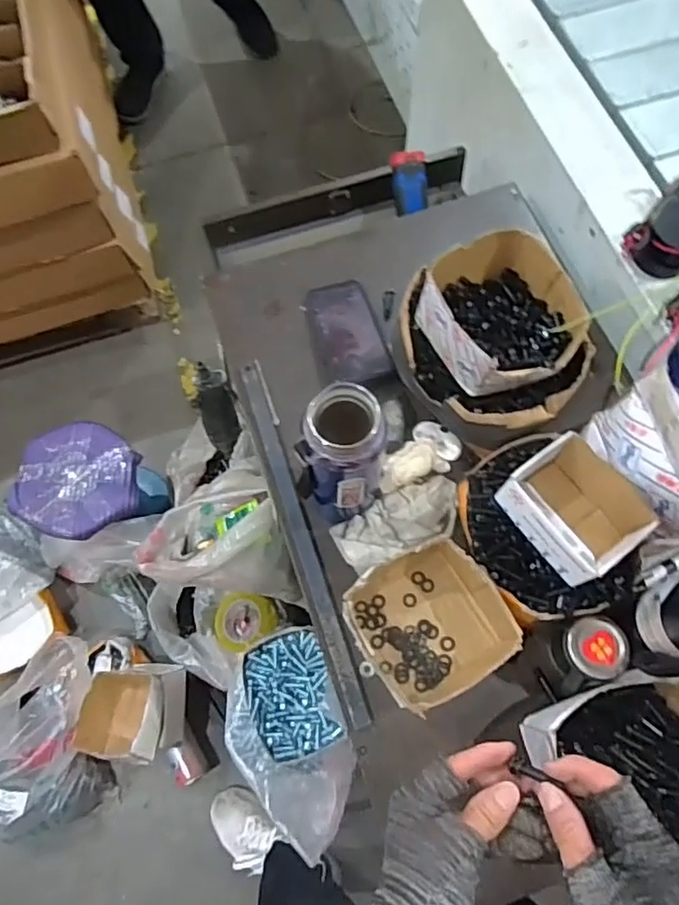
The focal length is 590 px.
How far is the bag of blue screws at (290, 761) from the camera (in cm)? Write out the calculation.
Edges: (249, 651), (320, 862)
Real span ≈ 33.9 cm
Span in pixels = √((320 − 249)² + (862 − 651)²) = 223 px
Depth = focal length × real span / span in pixels = 590 × 33.9 / 223 = 89.7 cm
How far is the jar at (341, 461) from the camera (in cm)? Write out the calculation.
Edges: (359, 385), (330, 524)
Real span ≈ 14.5 cm
Span in pixels = √((359 − 330)² + (524 − 385)²) = 142 px
Depth = focal length × real span / span in pixels = 590 × 14.5 / 142 = 60.2 cm
